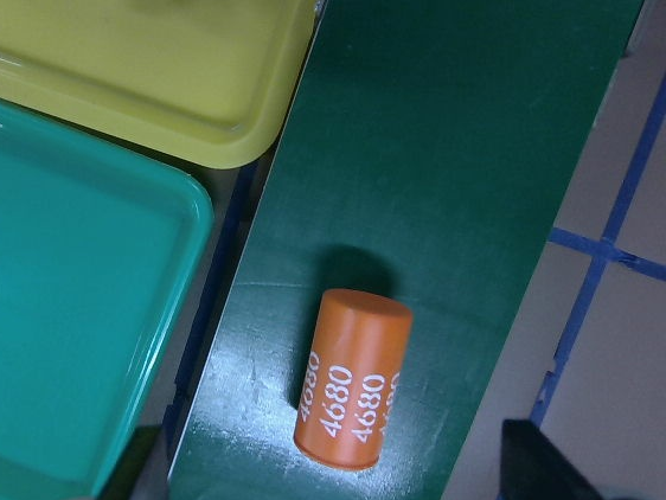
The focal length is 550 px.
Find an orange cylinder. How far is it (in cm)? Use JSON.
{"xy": [362, 326], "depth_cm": 25.7}
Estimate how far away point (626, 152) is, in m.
0.354
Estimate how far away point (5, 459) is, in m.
0.377
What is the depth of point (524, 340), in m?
0.370
